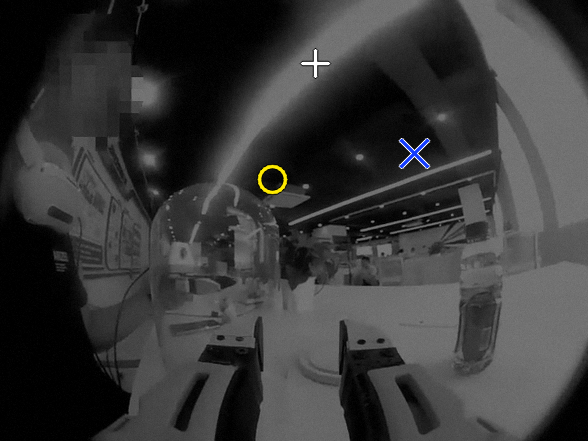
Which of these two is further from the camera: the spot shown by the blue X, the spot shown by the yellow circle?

spot shown by the yellow circle

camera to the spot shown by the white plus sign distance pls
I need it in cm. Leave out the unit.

153

